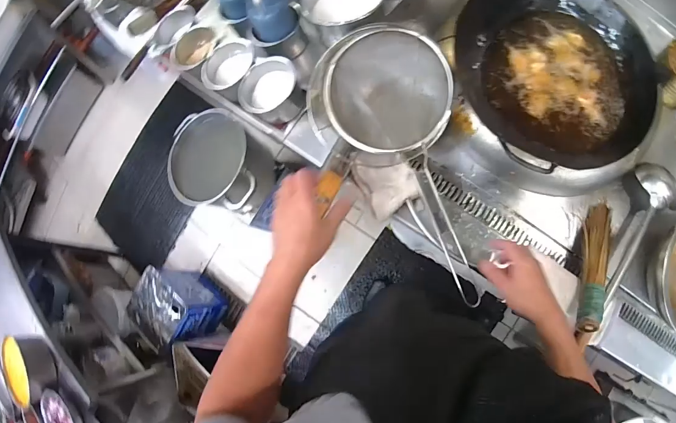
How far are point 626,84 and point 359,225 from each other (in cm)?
109.2

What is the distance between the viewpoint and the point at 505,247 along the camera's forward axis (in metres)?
0.541

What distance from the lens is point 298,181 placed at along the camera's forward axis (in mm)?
511

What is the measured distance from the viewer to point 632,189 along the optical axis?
0.691m

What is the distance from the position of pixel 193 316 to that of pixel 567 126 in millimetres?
1325

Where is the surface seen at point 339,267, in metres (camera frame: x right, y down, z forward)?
(0.005, 0.224, 1.512)

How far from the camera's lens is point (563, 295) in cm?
60.6

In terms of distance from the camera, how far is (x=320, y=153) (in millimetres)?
751

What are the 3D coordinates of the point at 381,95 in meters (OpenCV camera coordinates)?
(0.077, -0.223, 0.697)

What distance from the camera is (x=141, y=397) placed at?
1278 mm

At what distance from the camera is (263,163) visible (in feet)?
3.989

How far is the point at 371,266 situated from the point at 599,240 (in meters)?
0.967

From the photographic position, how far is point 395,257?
1481 millimetres

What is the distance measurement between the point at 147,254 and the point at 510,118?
1.749 metres

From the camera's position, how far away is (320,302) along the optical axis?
150.1 cm

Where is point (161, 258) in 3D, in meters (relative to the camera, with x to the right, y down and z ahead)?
(-0.884, 0.215, 1.697)

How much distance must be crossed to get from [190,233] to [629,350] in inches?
67.22

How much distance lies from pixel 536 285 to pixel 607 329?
30.7 centimetres
